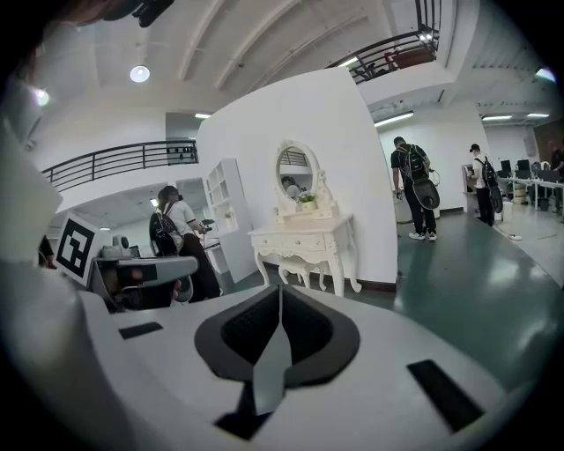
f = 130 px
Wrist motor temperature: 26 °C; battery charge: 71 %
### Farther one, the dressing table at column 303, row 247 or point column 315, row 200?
point column 315, row 200

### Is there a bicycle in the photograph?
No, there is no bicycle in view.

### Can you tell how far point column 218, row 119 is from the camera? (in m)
approx. 2.16m

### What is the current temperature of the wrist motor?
26 °C.

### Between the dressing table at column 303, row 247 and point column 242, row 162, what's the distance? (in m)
approx. 1.67m

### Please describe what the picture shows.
A wide-angle view from a gripper shows a large indoor space with an ornate dressing table against a partition wall and several people standing on either side, some wearing backpacks.

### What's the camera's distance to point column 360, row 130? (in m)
approx. 0.81m

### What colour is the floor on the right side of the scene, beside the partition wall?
Dark green.

